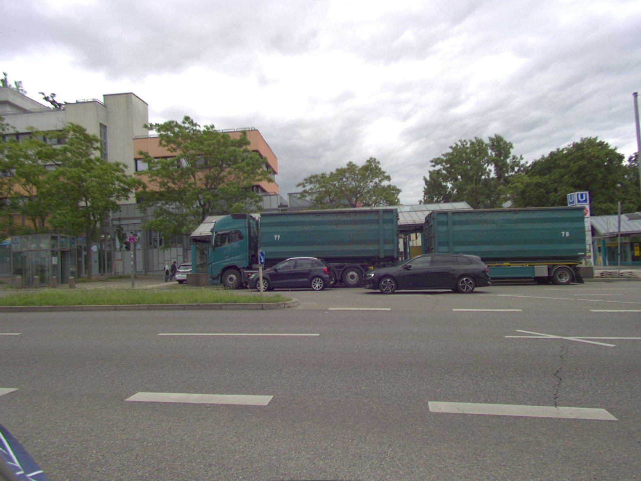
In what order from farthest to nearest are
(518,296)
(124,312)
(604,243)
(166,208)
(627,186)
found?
(627,186), (166,208), (604,243), (518,296), (124,312)

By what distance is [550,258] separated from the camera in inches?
767

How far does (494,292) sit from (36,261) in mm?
29440

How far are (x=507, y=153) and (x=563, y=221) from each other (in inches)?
1862

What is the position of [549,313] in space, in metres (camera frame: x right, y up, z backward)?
(4.86, -1.50, -8.52)

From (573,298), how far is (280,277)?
428 inches

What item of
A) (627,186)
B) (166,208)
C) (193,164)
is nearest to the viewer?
(193,164)

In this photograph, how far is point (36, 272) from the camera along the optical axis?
27.7 m

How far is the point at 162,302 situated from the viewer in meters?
11.1

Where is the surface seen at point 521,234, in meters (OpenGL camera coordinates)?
(9.58, 0.29, -19.12)

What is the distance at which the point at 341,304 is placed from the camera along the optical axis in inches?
422

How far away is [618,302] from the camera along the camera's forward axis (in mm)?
10171

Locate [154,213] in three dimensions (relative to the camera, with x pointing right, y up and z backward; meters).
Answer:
(-15.87, 2.55, -38.12)

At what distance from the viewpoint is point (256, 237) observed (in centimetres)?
2036

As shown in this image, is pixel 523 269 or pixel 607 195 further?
pixel 607 195

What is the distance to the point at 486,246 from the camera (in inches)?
761

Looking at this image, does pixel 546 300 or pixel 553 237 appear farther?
pixel 553 237

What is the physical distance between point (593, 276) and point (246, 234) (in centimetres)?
1754

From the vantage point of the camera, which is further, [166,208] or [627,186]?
[627,186]

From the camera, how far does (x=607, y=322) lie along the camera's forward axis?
7.30 meters

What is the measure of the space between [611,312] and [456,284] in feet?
18.4

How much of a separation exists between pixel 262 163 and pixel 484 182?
4410 centimetres

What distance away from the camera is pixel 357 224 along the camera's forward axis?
20.1 meters
